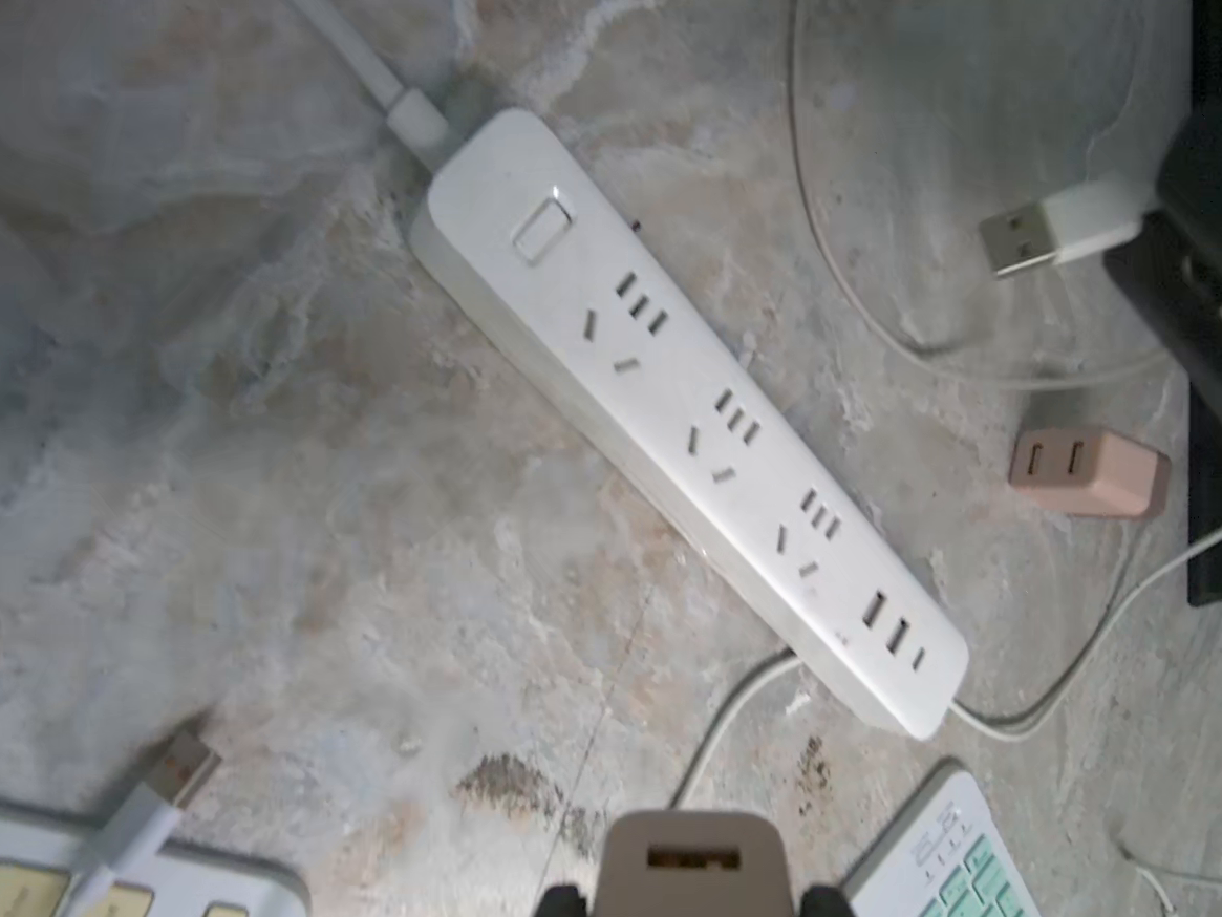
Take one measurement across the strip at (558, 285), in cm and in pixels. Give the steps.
Physical size ≈ 4.9 cm
Edges: (491, 342), (632, 224)
Size in the image = sqrt((632 - 491)^2 + (342 - 224)^2) = 184 px
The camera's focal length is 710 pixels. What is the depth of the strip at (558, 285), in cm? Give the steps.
Distance from the camera = focal length * physical size / size in the image = 710 * 4.9 / 184 = 18.9 cm
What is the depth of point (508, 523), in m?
0.204
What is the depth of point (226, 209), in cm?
17.0
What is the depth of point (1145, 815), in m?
0.359
